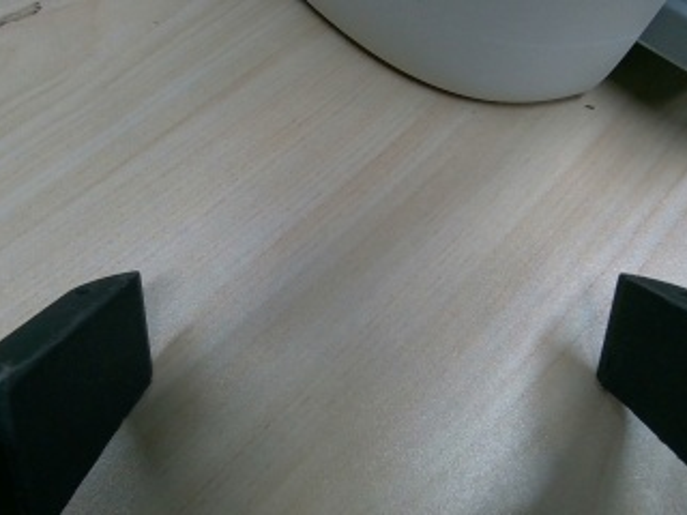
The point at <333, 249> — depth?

0.112 m

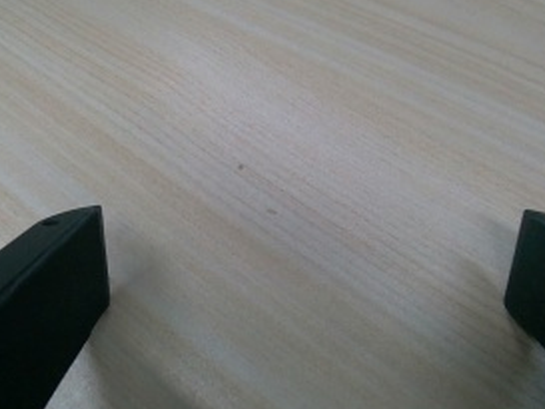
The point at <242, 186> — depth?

0.114 m

